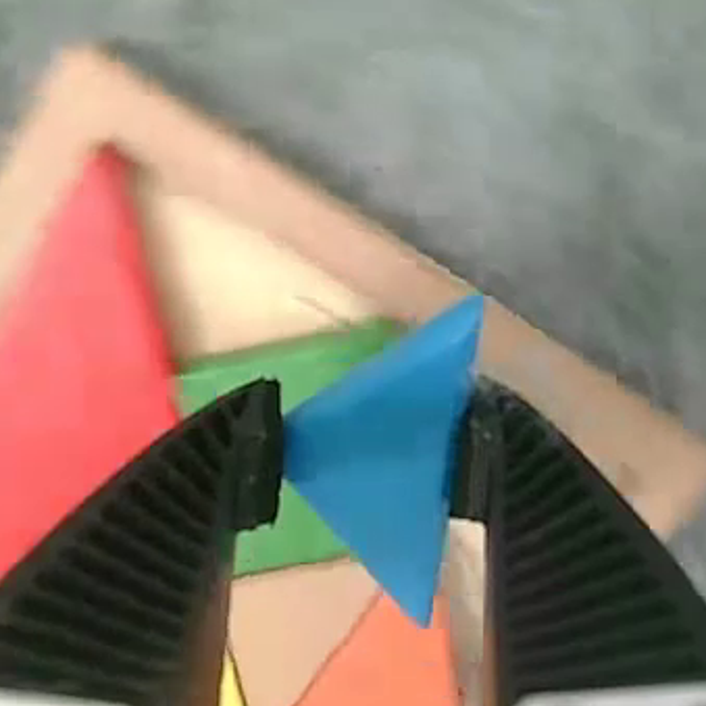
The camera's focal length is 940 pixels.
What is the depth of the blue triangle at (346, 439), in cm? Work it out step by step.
Physical span ~ 2.3 cm
Edge pixels: (285, 428), (453, 460)
Span in the image = sqrt((453 - 285)**2 + (460 - 428)**2) = 171 px
Depth = focal length * physical span / span in the image = 940 * 2.3 / 171 = 12.6 cm
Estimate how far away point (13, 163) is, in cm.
14.5
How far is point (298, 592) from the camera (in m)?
0.161
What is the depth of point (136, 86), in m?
0.143
